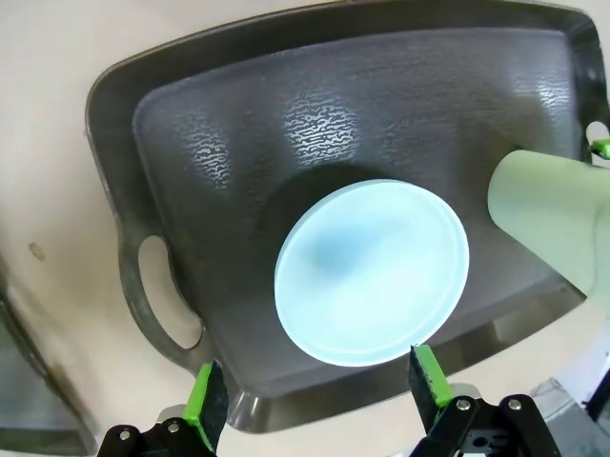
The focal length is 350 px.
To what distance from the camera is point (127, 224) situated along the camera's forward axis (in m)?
0.181

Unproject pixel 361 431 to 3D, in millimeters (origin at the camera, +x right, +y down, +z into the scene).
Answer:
(62, 209, 322)

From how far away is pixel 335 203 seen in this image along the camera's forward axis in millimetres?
161

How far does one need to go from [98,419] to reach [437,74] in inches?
16.36

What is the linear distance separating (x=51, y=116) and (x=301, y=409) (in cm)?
29.0

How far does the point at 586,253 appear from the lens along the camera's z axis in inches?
5.53

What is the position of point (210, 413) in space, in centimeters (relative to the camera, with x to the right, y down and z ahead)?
(-3.7, 7.1, 12.1)

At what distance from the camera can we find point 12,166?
6.91 inches

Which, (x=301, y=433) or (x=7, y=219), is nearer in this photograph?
(x=7, y=219)

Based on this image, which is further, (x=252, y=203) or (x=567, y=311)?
(x=567, y=311)

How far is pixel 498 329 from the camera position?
280 millimetres

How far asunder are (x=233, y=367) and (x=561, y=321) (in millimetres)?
373

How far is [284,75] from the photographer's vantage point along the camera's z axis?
0.612 ft

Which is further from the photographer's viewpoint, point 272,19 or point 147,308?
point 147,308

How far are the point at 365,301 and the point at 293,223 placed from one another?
0.069 metres

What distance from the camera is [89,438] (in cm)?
25.7

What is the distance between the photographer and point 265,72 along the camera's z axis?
184mm
